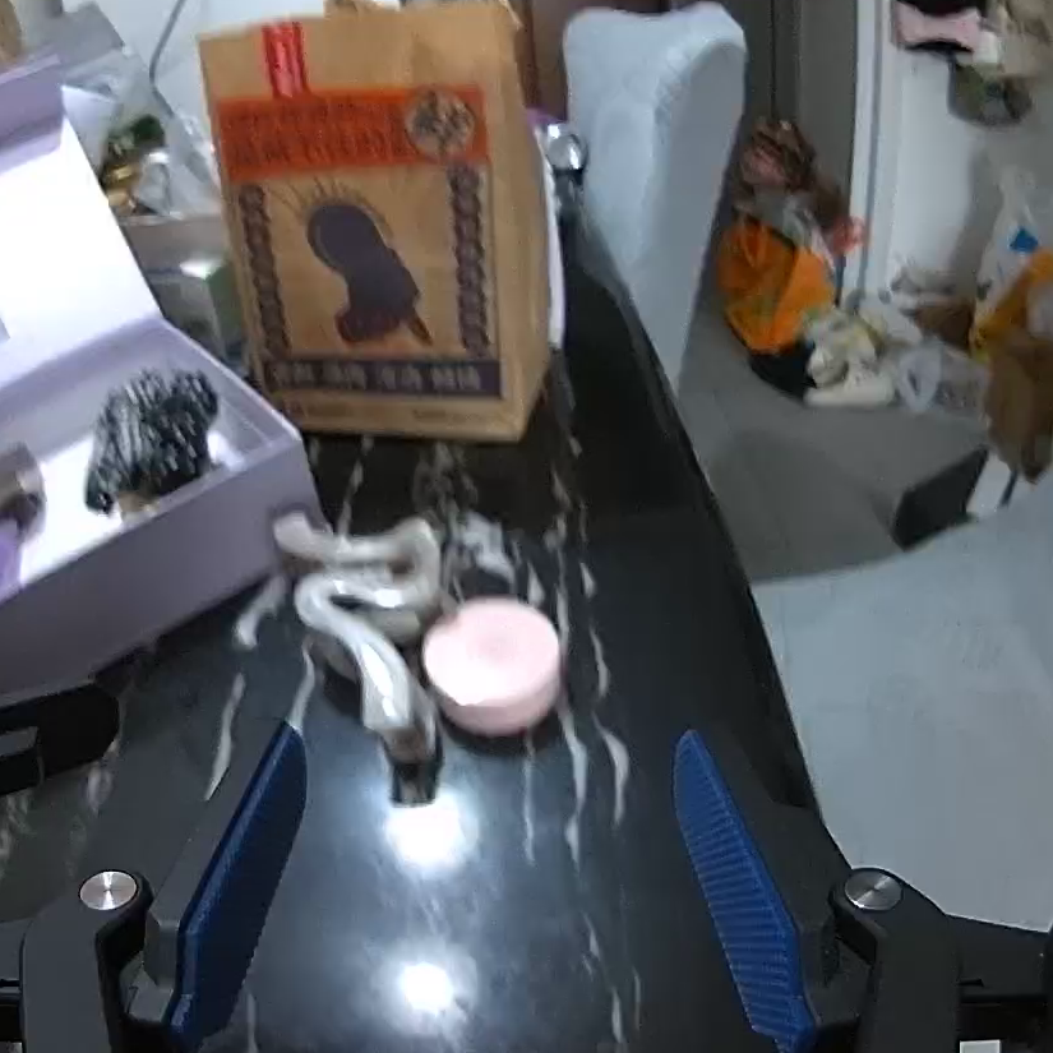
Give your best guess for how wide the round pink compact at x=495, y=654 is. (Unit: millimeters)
Close to 49 mm.

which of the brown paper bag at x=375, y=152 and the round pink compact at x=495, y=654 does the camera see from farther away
Looks like the brown paper bag.

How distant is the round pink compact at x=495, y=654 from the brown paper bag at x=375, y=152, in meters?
About 0.239 m.

